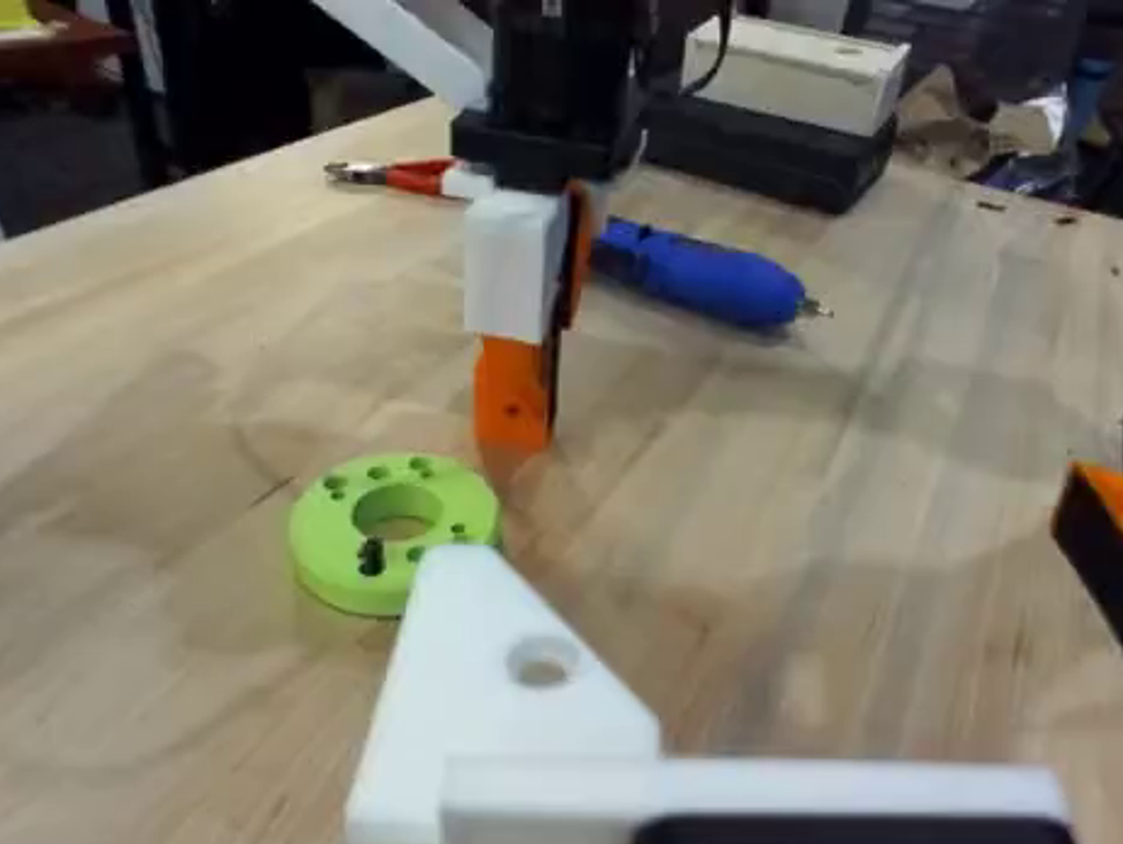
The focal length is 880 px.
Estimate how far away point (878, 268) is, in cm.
70.8
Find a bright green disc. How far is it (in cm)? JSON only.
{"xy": [424, 490], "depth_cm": 39.9}
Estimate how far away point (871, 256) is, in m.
0.724
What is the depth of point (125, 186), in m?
2.799
